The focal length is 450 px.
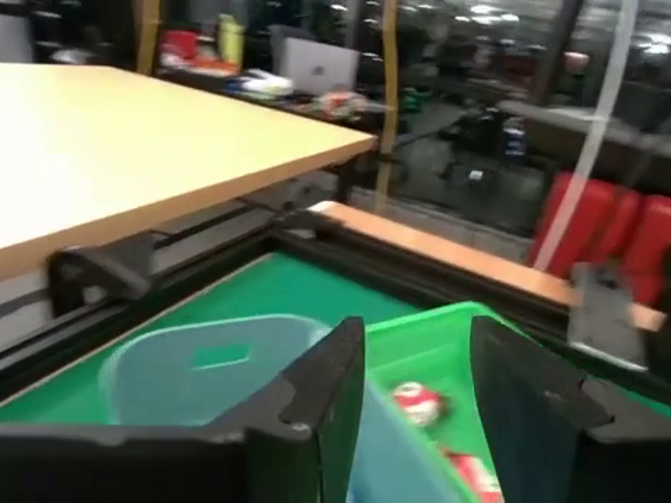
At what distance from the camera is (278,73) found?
2066 mm

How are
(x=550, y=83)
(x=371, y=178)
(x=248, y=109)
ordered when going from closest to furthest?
1. (x=550, y=83)
2. (x=248, y=109)
3. (x=371, y=178)

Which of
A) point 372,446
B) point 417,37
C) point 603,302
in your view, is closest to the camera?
point 372,446

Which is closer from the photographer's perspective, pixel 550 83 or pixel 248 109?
pixel 550 83

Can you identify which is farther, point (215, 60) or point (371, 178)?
point (371, 178)

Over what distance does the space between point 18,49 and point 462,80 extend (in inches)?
121.14

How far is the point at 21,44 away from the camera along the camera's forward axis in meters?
3.287

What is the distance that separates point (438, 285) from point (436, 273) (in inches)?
0.98

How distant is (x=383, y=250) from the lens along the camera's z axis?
44.9 centimetres

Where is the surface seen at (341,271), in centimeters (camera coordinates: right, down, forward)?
(0.6, 1.9, 41.4)

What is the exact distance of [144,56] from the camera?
1.850m

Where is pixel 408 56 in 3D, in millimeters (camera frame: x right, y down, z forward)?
(528, -1394, 3212)

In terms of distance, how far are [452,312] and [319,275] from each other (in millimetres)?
154

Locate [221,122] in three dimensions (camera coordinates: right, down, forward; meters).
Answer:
(-0.195, -0.223, 0.798)

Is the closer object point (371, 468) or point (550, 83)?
point (371, 468)

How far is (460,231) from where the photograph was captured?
110.98 inches

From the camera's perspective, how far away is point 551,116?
2.322 ft

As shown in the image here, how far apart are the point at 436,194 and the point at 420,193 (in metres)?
0.124

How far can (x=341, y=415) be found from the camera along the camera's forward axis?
7.0cm

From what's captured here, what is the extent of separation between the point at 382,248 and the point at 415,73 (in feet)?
9.841

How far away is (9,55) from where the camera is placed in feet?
10.674

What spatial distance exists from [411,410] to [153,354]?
0.443 feet

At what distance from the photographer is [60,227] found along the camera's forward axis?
373mm
